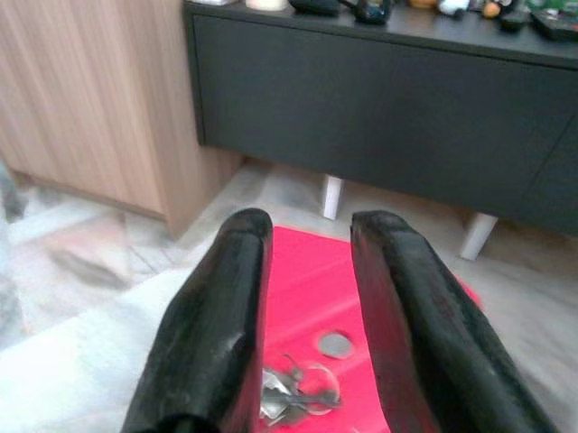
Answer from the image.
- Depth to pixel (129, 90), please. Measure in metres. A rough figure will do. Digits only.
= 0.75
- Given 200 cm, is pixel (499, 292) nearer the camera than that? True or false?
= True
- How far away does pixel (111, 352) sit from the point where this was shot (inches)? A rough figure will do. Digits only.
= 30
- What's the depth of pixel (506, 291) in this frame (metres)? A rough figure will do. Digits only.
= 0.92
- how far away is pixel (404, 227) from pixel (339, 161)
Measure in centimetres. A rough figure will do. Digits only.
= 81
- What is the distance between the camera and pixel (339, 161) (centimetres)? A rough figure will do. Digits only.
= 87
